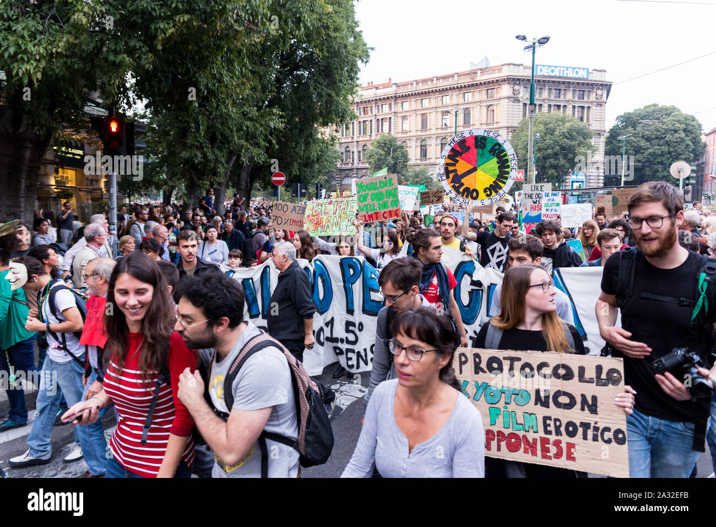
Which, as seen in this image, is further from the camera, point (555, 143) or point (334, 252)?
point (555, 143)

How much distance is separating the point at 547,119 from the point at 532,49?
3935 cm

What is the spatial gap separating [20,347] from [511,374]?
184 inches

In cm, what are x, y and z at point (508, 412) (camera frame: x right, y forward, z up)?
(71, 252, -71)

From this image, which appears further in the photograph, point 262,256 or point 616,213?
point 616,213

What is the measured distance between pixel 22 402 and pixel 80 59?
5.44 m

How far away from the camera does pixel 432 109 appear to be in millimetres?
78750

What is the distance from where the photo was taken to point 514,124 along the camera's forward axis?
72812mm

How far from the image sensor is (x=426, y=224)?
1603 cm

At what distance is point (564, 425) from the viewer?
244 cm

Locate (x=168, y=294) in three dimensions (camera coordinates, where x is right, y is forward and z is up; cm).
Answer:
(-93, 260, -15)

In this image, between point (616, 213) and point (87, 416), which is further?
point (616, 213)

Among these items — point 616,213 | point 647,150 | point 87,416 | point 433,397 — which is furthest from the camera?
point 647,150

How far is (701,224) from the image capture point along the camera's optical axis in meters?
7.88

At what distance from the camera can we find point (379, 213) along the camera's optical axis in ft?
26.9

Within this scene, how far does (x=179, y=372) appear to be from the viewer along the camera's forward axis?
7.75 ft

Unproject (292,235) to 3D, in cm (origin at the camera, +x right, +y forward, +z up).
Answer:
(-128, 1027, 54)

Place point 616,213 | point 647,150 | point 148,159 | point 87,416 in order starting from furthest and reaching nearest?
point 647,150
point 148,159
point 616,213
point 87,416

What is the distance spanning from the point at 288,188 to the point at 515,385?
3284 centimetres

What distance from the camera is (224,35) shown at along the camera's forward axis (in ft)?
31.0

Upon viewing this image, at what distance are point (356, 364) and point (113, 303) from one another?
14.1ft
